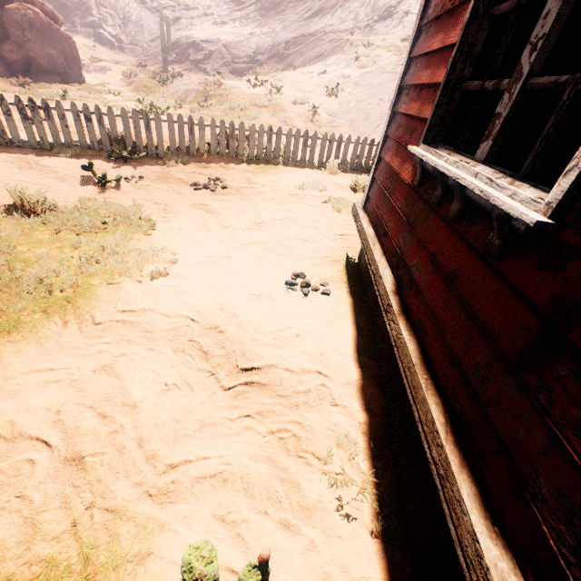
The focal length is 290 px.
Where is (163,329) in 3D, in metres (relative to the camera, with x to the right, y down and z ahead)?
(-1.20, 0.37, 2.76)

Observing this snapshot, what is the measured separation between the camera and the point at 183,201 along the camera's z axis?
17.8 feet

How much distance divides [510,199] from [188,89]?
746 inches

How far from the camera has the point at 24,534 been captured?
1483mm

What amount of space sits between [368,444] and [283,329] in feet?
4.17

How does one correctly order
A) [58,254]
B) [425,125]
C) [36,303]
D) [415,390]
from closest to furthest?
[415,390]
[425,125]
[36,303]
[58,254]

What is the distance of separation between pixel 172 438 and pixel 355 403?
1371 millimetres

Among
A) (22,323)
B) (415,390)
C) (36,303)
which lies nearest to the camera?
(415,390)

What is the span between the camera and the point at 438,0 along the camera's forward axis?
2.26 m

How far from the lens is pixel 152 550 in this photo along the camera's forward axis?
1.49 metres

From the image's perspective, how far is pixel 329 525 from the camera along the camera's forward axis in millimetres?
1695

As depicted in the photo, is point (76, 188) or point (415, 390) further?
point (76, 188)

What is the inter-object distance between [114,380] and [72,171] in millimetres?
5616

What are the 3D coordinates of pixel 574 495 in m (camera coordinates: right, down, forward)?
(0.75, 0.54, 0.77)

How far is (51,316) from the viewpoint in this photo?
2.67 metres

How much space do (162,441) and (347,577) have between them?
52.3 inches

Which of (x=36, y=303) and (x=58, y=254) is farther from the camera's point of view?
(x=58, y=254)

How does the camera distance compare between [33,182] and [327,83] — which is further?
[327,83]

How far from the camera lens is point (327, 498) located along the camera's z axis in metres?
1.81

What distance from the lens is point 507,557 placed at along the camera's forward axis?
0.90 m

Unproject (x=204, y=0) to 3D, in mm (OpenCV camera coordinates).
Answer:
(-12606, -42621, 42688)

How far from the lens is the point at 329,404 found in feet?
7.63

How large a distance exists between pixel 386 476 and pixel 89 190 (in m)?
6.14
